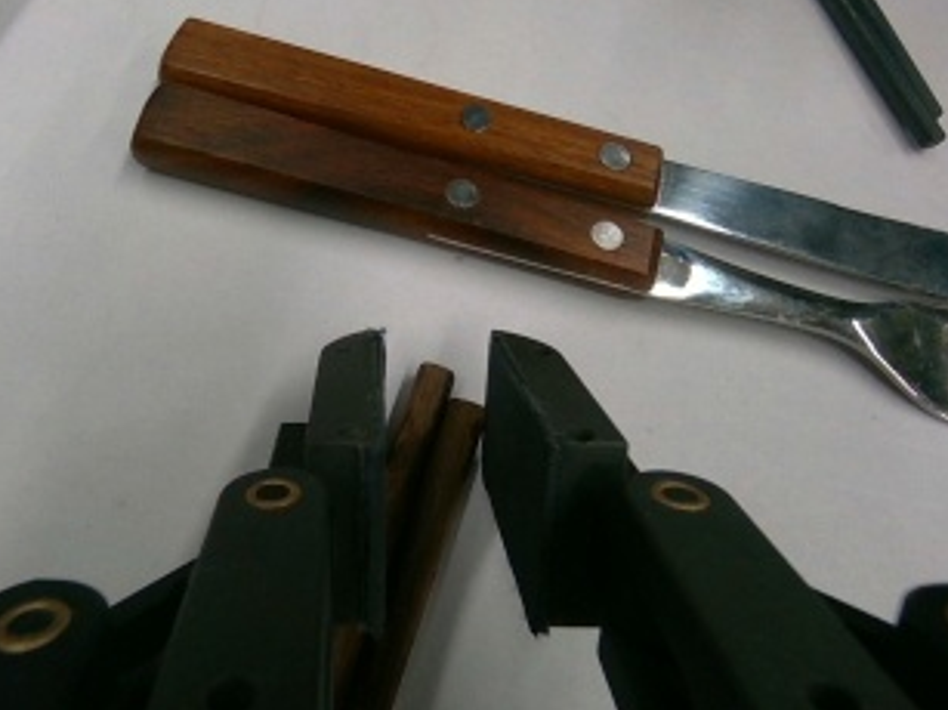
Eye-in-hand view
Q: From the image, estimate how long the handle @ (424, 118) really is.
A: It measures roughly 9.5 centimetres.
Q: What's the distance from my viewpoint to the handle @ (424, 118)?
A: About 12.6 centimetres from the camera.
